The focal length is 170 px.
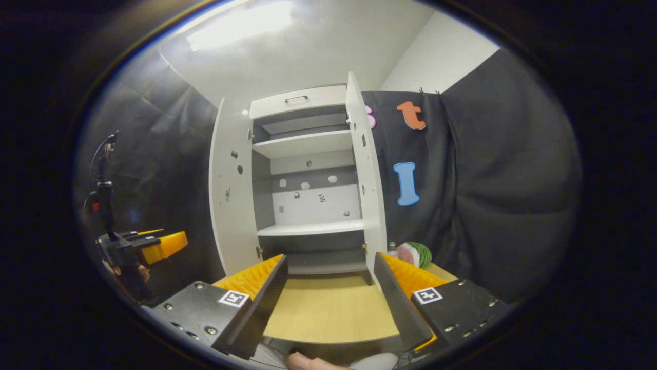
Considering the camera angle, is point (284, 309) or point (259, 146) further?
point (259, 146)

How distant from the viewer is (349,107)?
603mm

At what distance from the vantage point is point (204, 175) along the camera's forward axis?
74.5 cm

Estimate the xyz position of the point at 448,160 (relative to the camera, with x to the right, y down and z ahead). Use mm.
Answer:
(822, -226, 902)

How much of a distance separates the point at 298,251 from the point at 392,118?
1.172 m

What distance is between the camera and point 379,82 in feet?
6.184

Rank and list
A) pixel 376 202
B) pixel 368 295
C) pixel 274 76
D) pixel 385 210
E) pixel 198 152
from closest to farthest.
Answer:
pixel 376 202 < pixel 368 295 < pixel 198 152 < pixel 385 210 < pixel 274 76

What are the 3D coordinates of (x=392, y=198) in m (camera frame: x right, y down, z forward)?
(0.393, 0.064, 0.975)

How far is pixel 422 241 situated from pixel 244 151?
1.208 metres

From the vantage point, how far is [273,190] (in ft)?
3.133

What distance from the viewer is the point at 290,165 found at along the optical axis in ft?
3.126

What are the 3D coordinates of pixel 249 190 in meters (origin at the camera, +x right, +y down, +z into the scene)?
(-0.341, 0.009, 0.644)

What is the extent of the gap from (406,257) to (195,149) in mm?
1334

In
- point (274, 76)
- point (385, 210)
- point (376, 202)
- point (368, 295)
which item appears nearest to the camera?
point (376, 202)

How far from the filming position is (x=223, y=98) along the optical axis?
432 mm

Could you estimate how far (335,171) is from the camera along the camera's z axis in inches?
36.60

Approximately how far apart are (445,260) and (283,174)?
1.384 meters

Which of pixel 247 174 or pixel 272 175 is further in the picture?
pixel 272 175

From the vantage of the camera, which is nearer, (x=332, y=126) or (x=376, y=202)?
(x=376, y=202)

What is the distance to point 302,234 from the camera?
0.623m

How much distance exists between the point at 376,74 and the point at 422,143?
1625 millimetres

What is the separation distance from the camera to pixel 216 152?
1.401 ft

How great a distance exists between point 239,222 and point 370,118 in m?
1.024
